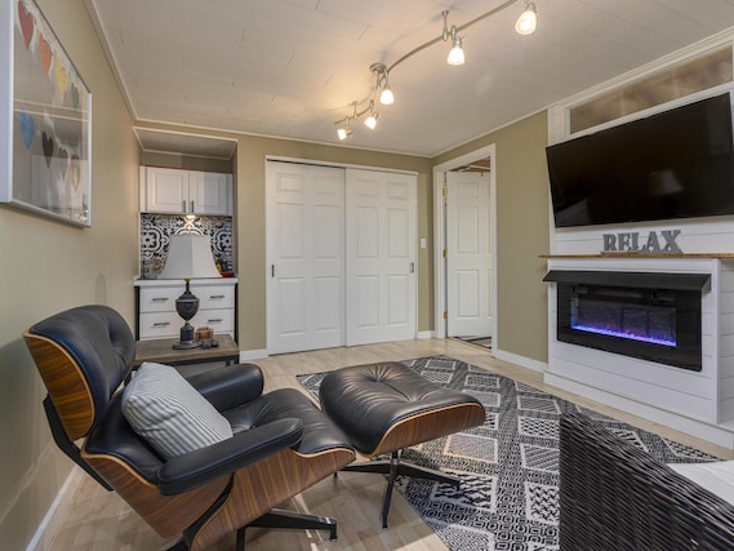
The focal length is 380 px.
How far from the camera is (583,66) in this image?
8.91ft

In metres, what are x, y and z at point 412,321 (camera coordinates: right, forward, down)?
(0.61, 5.10, 0.62)

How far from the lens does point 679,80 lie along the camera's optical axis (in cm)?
261

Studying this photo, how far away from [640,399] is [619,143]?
1830 millimetres

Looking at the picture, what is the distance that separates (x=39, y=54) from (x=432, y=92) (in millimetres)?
2542

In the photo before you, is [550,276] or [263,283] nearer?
[550,276]

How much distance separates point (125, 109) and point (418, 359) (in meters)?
3.59

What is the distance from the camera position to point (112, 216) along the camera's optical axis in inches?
109

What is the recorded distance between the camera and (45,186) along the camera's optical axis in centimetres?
146

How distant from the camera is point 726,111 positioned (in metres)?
2.21

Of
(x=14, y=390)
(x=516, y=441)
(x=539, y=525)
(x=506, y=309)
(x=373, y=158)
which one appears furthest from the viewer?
(x=373, y=158)

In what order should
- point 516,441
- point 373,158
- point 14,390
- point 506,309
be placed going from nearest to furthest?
point 14,390 → point 516,441 → point 506,309 → point 373,158

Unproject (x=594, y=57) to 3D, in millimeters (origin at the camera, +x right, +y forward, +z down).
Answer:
(1568, 2594, -1503)

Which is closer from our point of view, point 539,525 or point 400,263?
point 539,525

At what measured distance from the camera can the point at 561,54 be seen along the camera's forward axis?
2558 mm

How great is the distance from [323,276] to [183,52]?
263 centimetres

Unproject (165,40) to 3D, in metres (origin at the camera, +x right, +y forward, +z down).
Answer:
(-1.25, 2.42, -1.46)

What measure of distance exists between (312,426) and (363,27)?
2.20 metres

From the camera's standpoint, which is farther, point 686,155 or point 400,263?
point 400,263

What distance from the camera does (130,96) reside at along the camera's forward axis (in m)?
3.23

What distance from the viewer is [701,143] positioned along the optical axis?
91.5 inches

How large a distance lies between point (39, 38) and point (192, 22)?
1.06 meters

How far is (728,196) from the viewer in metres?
2.26
